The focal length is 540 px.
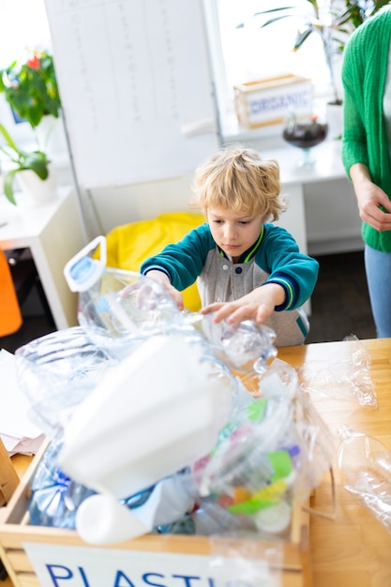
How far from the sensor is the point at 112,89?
2.04 meters

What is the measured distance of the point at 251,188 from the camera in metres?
1.02

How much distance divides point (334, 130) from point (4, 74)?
139 centimetres

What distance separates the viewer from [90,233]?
2.56 m

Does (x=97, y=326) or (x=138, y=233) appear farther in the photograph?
(x=138, y=233)

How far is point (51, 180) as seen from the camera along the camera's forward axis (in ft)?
7.52

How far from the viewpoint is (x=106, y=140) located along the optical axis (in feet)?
6.95

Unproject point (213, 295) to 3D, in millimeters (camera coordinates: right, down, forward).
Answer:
(40, 5, 1191)

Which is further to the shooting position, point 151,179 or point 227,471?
point 151,179

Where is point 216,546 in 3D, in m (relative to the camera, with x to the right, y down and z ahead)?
(0.02, 0.26, 0.56)

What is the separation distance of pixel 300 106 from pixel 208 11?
71 cm

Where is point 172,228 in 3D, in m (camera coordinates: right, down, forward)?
(-0.09, -0.27, 2.21)

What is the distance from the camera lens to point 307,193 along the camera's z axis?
2639mm

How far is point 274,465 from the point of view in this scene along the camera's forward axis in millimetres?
569

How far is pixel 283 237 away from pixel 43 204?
1.46 m

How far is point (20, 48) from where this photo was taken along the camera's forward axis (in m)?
2.53

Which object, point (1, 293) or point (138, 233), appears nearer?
point (1, 293)

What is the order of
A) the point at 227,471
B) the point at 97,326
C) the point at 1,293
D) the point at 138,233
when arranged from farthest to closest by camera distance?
1. the point at 138,233
2. the point at 1,293
3. the point at 97,326
4. the point at 227,471

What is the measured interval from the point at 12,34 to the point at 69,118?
0.76 metres

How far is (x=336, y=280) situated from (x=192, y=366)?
7.29ft

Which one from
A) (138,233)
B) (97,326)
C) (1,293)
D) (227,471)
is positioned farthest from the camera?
(138,233)

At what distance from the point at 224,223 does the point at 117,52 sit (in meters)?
1.26

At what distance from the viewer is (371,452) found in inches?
32.2
